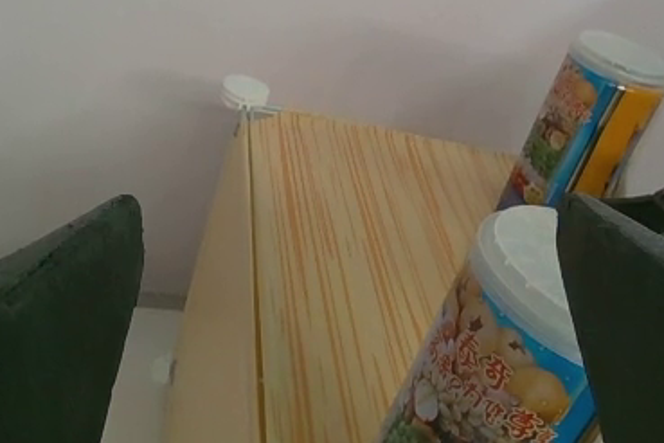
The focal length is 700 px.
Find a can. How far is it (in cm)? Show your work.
Location: (610, 85)
Opposite edges: (540, 112), (628, 155)
Apparent span = √((628 − 540)² + (155 − 112)²) = 98 px
True span ≈ 6.3 cm
Distance = focal length × true span ÷ apparent span = 700 × 6.3 ÷ 98 = 45.0 cm
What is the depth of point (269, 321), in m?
0.34
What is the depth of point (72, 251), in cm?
11.4
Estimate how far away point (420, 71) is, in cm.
69.1
